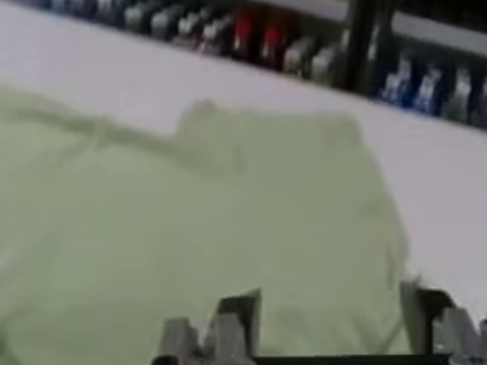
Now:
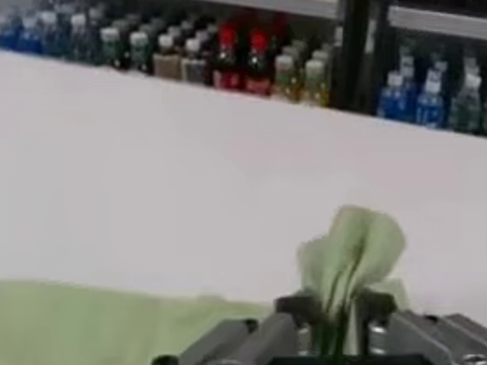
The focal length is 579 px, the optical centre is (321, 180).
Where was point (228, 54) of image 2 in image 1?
[242, 43]
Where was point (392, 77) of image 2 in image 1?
[390, 79]
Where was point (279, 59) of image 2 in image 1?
[288, 52]
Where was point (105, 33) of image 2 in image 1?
[128, 14]
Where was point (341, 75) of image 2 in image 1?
[344, 72]
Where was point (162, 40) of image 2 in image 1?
[181, 25]
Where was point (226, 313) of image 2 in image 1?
[255, 223]
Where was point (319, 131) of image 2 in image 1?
[328, 107]
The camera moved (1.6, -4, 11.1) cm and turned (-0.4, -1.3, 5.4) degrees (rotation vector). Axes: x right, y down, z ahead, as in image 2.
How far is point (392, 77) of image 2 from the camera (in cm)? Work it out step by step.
Match in image 1: (390, 79)
Lens distortion: small
With the camera's turn undone = (390, 79) rotated by (0.4, 1.3, -5.4) degrees = (393, 68)
Disparity in y = 68 - 77 = -9 px, too small to triangulate
Depth: about 125.3 cm
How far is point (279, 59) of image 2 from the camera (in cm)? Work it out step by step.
Match in image 1: (288, 52)
Lens distortion: small
With the camera's turn undone = (288, 52) rotated by (0.4, 1.3, -5.4) degrees = (289, 51)
Disparity in x = 289 - 279 = 10 px
Pixels from centre = 289 - 321 = -32 px
Depth = (focal length * move right - pixels from centre * move ahead) / disparity = (579 * 1.6 - (-32) * 11.1) / 10 = (926.4 - (-355.2)) / 10 = 1281.6 / 10 = 128.2 cm
